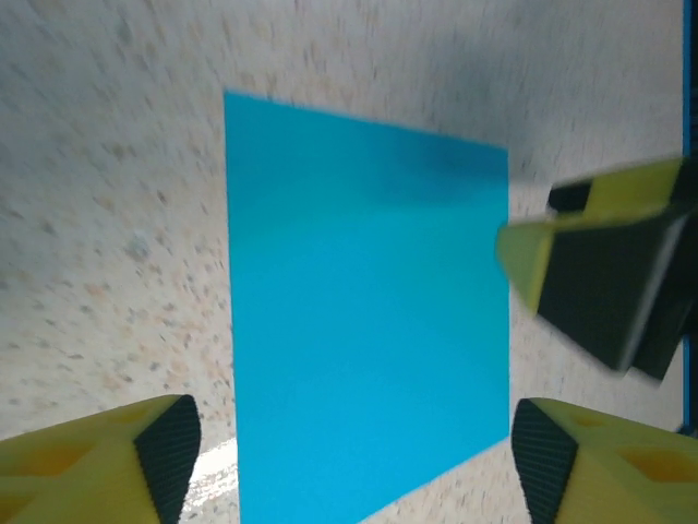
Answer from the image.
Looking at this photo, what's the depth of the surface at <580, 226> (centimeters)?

14.9 centimeters

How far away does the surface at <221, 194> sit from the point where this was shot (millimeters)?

161 millimeters

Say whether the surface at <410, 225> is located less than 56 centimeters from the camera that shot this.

yes

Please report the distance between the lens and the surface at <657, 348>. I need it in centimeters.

14.6 centimeters

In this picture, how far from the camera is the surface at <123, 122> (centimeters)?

14.0 centimeters

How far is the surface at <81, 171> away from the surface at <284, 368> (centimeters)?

10.4 centimeters

